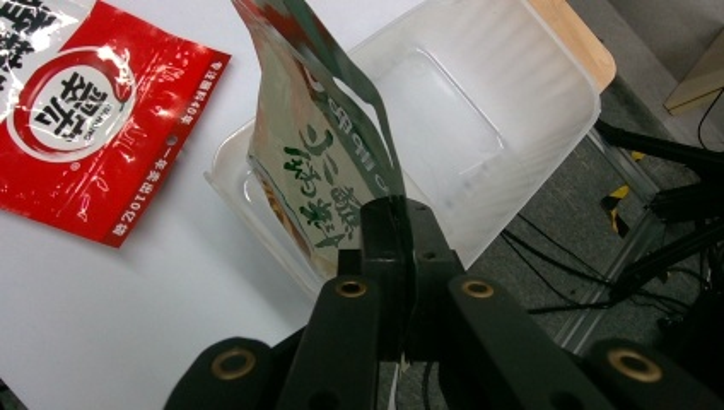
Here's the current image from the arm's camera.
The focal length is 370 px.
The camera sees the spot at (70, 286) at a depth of 22 cm.
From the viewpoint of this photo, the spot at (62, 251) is 23 cm away.
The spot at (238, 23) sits 29 cm from the camera.
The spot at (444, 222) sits 30 cm from the camera.
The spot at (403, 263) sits 8 cm from the camera.
